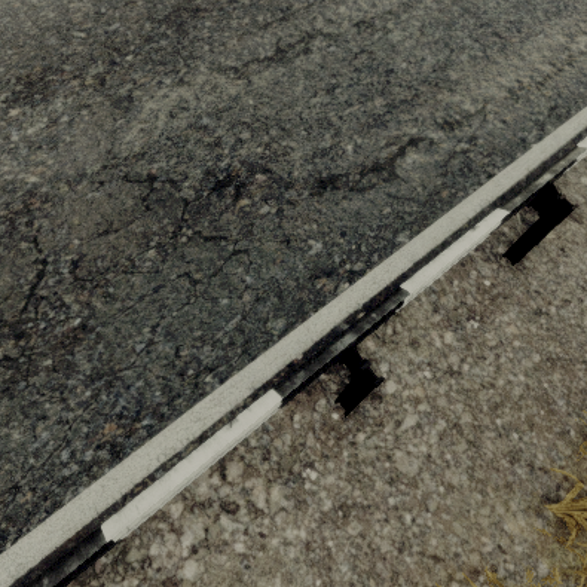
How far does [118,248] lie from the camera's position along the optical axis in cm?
363

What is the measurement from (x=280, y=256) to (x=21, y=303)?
1.92 m

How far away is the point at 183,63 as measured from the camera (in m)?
4.48

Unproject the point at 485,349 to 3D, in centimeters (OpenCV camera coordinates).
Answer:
(151, 42, 388)

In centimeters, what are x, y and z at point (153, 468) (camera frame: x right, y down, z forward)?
(-89, 108, 314)

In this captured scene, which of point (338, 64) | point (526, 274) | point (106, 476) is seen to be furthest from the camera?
point (338, 64)

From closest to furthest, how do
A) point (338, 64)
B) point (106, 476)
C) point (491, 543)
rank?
1. point (106, 476)
2. point (491, 543)
3. point (338, 64)

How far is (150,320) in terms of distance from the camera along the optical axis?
346cm

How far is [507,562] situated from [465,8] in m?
5.56

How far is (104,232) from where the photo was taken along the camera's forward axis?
12.0ft

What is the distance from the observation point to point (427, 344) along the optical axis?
383 cm

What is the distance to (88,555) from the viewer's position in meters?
2.23

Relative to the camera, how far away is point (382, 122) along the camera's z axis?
4489 mm

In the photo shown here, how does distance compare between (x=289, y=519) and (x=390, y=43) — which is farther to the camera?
(x=390, y=43)

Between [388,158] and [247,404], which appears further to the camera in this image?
[388,158]

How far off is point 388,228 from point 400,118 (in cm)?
129

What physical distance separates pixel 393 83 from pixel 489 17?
1838 mm

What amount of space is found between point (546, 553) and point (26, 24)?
6300 millimetres

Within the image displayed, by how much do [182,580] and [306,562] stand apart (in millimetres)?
758

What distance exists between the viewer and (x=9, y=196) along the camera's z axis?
368cm

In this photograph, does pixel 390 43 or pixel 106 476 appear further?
pixel 390 43

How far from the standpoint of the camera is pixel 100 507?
302 cm

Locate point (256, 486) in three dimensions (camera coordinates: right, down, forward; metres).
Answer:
(-0.25, 1.24, 3.30)
